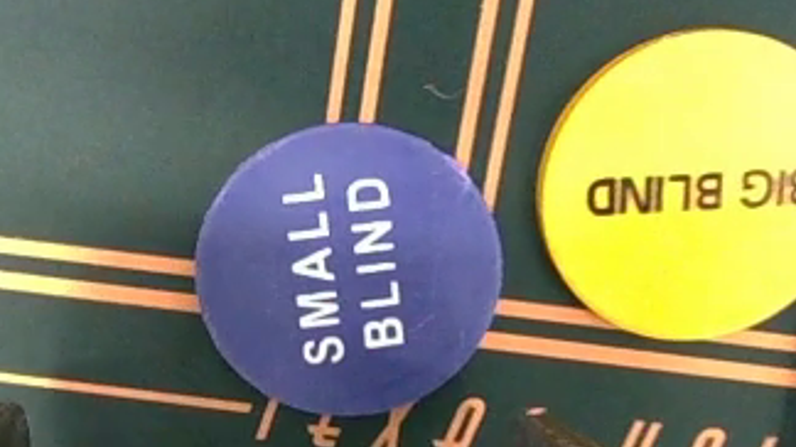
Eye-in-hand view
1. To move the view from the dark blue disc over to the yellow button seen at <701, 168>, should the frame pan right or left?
right
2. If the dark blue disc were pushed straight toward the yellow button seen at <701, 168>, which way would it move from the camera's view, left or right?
right
